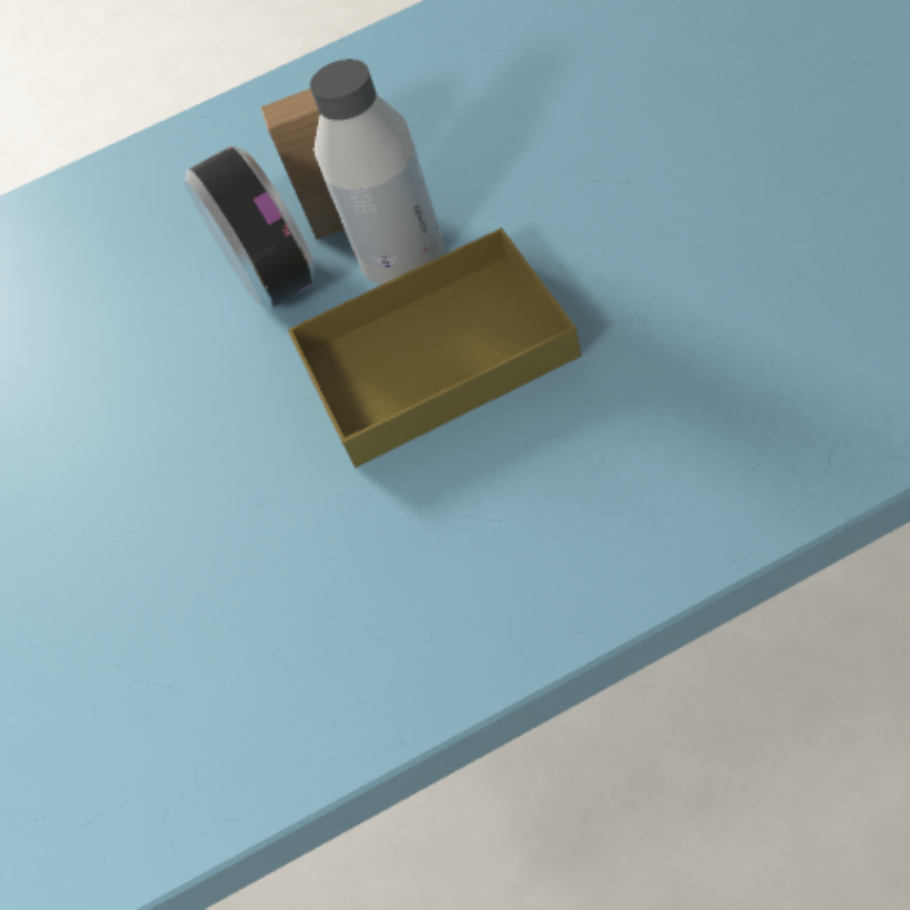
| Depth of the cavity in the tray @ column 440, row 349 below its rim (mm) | 20 mm |
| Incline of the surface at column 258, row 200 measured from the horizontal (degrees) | 37 degrees |
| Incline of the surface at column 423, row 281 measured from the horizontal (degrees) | 89 degrees |
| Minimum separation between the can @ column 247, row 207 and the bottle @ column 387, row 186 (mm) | 25 mm |
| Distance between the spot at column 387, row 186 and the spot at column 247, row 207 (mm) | 72 mm |
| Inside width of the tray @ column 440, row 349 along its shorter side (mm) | 84 mm |
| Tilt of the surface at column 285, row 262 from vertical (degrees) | 4 degrees |
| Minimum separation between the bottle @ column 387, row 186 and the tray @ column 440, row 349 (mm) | 14 mm |
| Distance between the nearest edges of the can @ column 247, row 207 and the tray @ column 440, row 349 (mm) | 22 mm |
